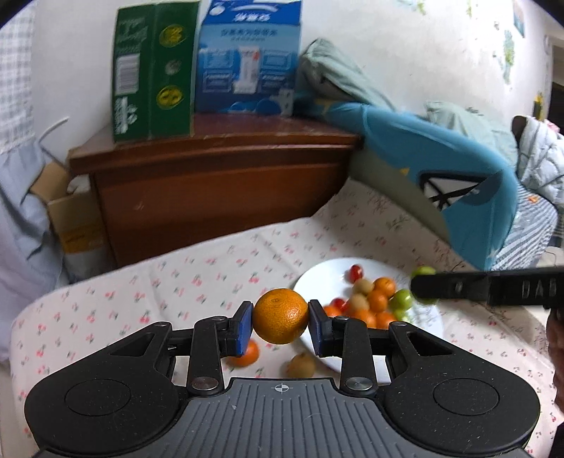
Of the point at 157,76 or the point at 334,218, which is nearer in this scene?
the point at 157,76

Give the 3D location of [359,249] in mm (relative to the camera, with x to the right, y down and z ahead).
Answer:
(132, 11, 443)

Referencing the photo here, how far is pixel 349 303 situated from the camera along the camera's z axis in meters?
0.309

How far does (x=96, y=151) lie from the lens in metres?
0.275

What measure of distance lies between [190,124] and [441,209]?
37.5 centimetres

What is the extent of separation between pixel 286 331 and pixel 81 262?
56.5 cm

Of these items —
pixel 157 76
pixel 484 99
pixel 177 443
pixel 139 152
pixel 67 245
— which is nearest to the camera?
pixel 177 443

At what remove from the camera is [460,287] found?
0.557 ft

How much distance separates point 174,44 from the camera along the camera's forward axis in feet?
0.800

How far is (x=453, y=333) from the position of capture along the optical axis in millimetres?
294

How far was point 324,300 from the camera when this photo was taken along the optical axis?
0.333 m

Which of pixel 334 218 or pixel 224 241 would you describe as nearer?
pixel 224 241

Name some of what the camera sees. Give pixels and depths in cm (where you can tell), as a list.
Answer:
- tan fruit [300,365]: 23.6 cm
- blue box [250,60]: 49.4 cm
- brown wooden cabinet [219,176]: 39.3 cm
- cardboard box [74,218]: 41.4 cm
- green fruit [423,271]
- white plate [319,273]: 36.5 cm

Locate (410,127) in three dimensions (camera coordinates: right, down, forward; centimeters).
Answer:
(20.8, -19.0, 36.3)

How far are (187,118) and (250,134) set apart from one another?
0.097 metres

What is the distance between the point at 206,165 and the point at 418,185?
0.329 metres

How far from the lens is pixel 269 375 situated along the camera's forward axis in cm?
24.5

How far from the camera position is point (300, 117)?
1.868 ft
